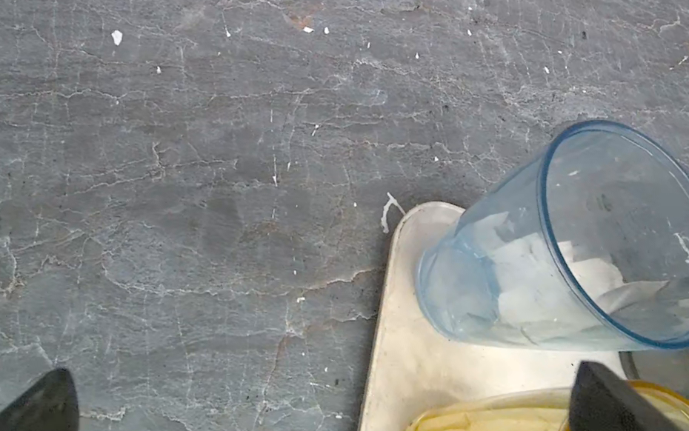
- the point at <71, 122> distance to camera: 28.2 cm
- nearest pick (the point at <119, 249>, the point at <660, 336>): The point at <660, 336>
- the point at <71, 122> to the point at <442, 286> straight line: 22.9 cm
- distance from the point at <311, 395> to the point at <268, 66>: 19.2 cm
- line length the point at <119, 249> to the point at <660, 336>: 25.1 cm
- the point at <268, 66> camera depth: 33.1 cm
